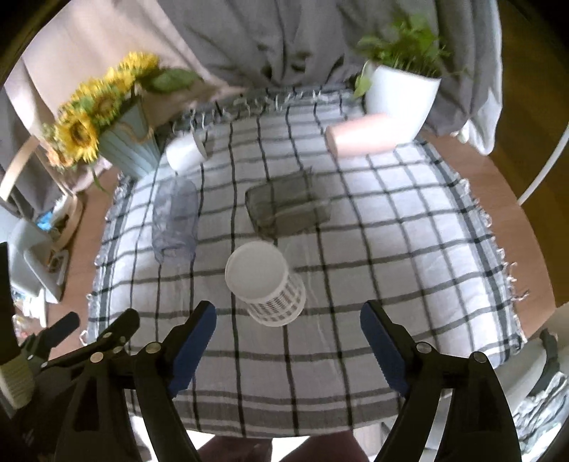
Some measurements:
If the white cup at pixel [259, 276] were pushed to the sunflower pot at pixel [129, 145], would it move closer to the viewer or farther from the viewer?
farther
Is the white cup under 8 cm across?
yes
So to get the white plant pot at pixel [402, 95] to the white cup, are we moving it closer to the camera or farther from the camera?
closer
To bring the white cup to the checked cloth at pixel [408, 239], is the motion to the right or to the left in the image?
right
